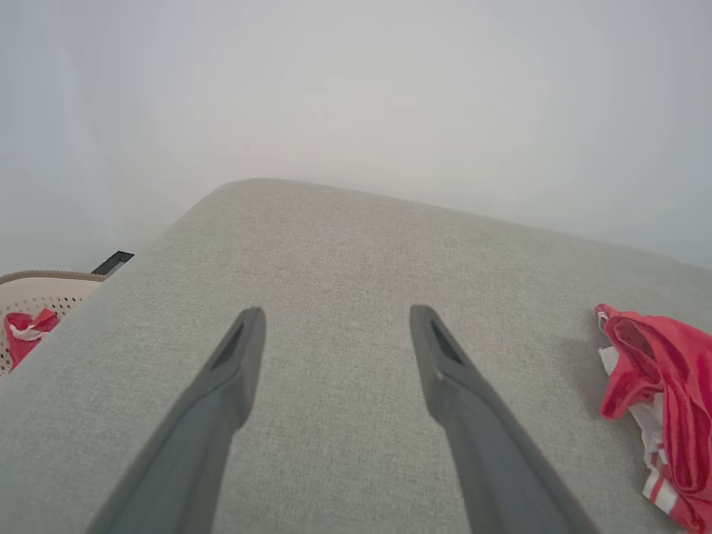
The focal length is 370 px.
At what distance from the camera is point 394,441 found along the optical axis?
245mm

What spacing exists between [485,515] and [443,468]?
0.646 ft

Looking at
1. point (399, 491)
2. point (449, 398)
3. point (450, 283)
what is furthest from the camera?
point (450, 283)

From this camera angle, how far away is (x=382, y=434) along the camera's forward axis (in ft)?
0.81

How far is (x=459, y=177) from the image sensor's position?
60.5 centimetres

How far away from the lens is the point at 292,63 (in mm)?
558

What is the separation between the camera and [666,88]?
477 mm

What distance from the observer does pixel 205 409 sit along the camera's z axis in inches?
2.78

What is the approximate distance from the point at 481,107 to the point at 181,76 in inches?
19.64

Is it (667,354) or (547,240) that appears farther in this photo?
(547,240)

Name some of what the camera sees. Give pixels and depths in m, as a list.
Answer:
- red-and-white cloth [27, 329]: 0.581 m

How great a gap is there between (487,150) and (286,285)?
410mm

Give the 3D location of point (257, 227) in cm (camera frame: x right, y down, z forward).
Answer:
(-11.4, -4.6, 41.7)

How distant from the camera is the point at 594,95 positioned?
0.50 m

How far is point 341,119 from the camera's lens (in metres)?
0.59

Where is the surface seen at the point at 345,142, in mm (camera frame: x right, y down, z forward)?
(-18, -212, 612)

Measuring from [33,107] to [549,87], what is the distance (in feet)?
2.66

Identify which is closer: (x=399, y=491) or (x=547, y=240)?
(x=399, y=491)
